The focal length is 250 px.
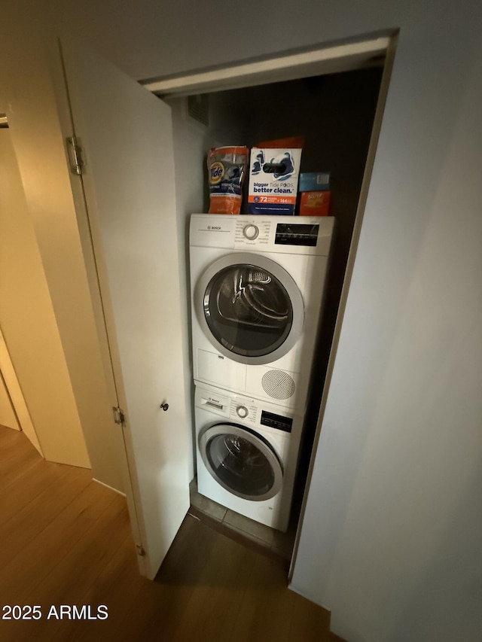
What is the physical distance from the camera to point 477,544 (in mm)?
706

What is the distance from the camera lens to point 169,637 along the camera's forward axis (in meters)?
1.01

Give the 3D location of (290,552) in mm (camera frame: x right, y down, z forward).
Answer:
(258, 1215, 1293)

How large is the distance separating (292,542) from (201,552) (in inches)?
19.2

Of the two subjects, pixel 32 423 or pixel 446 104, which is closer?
pixel 446 104

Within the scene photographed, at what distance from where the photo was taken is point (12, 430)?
78.3 inches

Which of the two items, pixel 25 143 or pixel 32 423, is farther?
pixel 32 423

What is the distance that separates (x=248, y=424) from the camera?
118 centimetres

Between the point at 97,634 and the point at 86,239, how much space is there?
1548 millimetres

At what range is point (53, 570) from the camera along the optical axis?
47.1 inches

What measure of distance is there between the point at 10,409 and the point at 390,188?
2733 millimetres

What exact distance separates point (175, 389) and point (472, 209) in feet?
3.72

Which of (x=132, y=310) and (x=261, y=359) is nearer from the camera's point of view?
(x=132, y=310)

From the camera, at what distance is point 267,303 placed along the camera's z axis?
1.07 meters

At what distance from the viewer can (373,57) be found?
22.2 inches

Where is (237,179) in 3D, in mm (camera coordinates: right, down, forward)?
(-14, -581, 1013)

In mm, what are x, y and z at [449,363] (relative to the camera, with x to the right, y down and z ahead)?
(527, 106, 622)

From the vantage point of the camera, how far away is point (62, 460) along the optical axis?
171cm

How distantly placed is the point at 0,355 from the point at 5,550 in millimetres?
1114

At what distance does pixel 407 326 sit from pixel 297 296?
0.37m

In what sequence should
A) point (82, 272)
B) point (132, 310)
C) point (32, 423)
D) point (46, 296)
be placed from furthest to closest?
point (32, 423), point (46, 296), point (82, 272), point (132, 310)

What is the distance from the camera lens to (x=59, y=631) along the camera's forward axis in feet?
3.33

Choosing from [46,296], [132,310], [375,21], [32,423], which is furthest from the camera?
[32,423]
